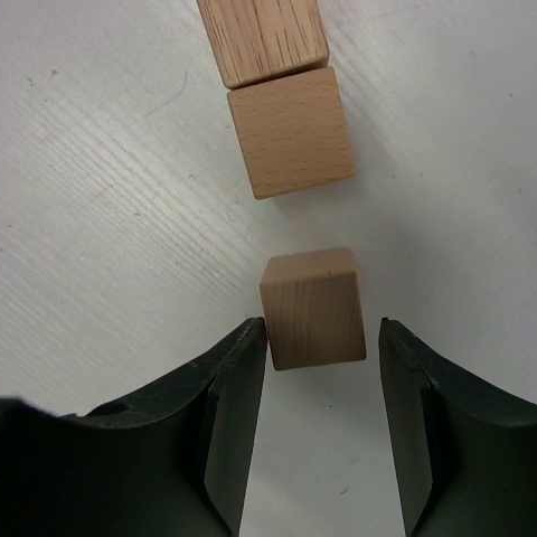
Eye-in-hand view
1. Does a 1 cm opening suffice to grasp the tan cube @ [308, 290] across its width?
no
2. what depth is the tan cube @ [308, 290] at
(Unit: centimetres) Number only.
13.9
